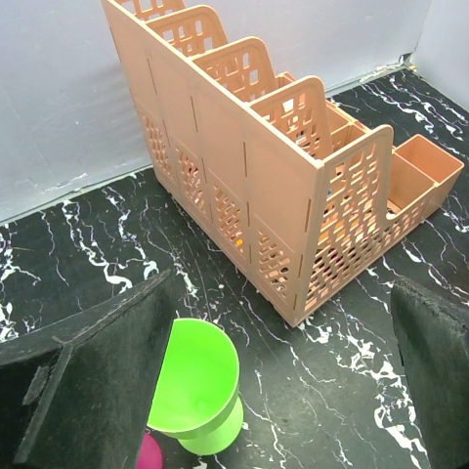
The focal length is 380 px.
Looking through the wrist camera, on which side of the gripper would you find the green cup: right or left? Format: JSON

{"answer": "left"}

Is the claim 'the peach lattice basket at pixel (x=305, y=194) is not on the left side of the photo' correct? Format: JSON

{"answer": "yes"}

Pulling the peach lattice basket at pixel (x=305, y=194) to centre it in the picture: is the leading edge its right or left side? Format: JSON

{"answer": "left"}

